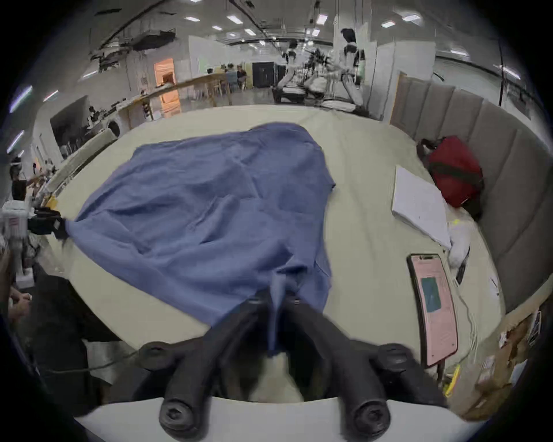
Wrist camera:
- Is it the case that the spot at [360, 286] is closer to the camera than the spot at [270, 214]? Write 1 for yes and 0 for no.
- 1
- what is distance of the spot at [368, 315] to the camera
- 14.6 centimeters
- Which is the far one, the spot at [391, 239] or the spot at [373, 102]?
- the spot at [373, 102]
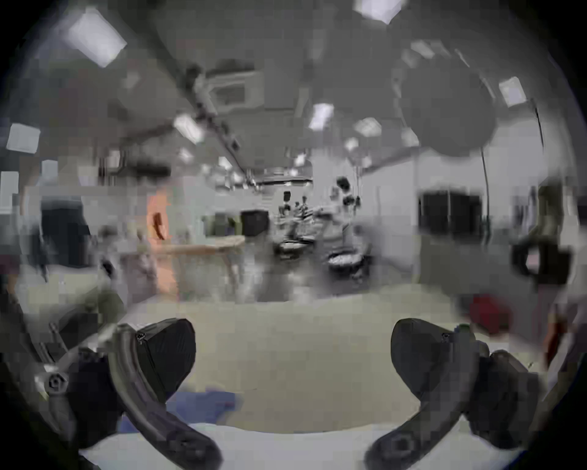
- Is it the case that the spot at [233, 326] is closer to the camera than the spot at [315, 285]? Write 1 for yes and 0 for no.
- 1
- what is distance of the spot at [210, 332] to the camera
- 67.3 centimeters
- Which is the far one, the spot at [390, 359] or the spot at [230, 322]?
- the spot at [230, 322]
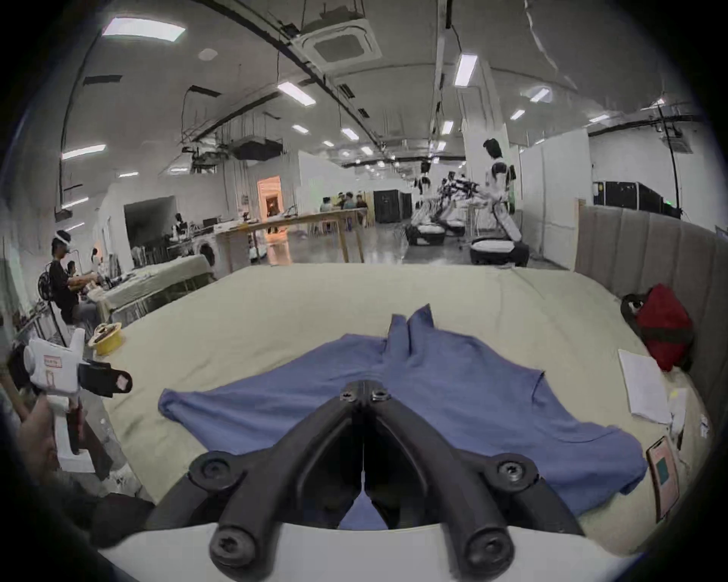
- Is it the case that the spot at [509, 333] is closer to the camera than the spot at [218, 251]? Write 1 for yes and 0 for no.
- 1
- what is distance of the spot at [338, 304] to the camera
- 66.8 centimeters
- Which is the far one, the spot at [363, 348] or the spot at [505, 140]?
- the spot at [505, 140]
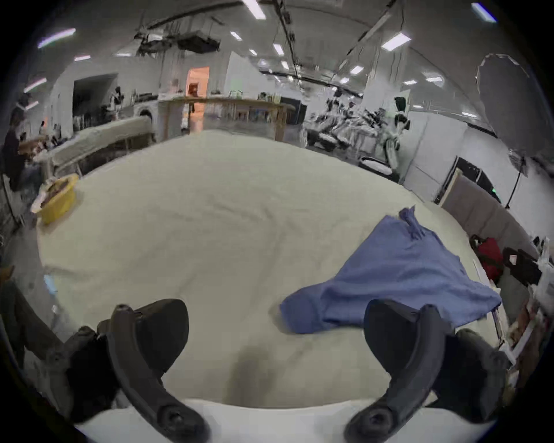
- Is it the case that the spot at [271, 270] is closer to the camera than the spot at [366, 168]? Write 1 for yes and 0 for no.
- 1
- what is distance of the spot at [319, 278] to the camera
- 22.8 centimeters
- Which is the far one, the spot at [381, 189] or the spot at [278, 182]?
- the spot at [381, 189]
